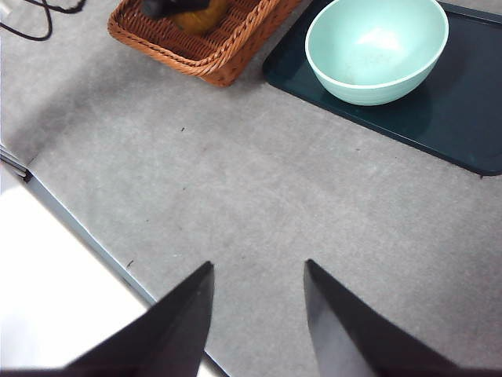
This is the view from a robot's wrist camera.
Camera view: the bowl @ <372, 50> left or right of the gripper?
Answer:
right
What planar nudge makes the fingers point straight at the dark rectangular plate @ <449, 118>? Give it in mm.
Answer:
right: 172, up: 14
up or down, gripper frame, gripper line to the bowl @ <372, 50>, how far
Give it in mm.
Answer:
up: 71
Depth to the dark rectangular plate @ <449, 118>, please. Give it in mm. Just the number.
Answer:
320
